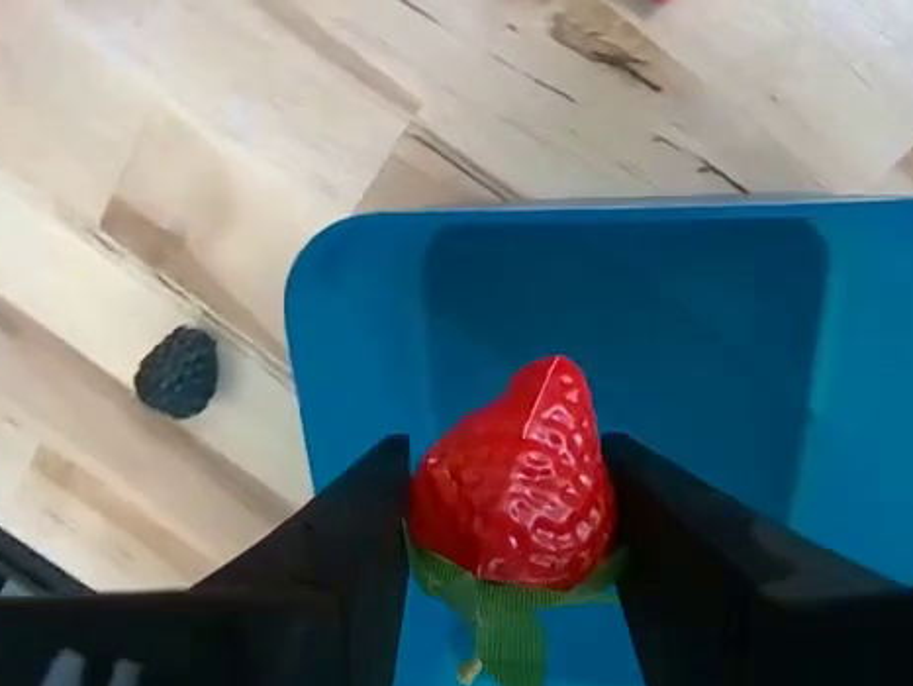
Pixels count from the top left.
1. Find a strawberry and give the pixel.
(514, 477)
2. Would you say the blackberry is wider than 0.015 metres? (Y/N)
Y
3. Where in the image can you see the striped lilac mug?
Not in the image
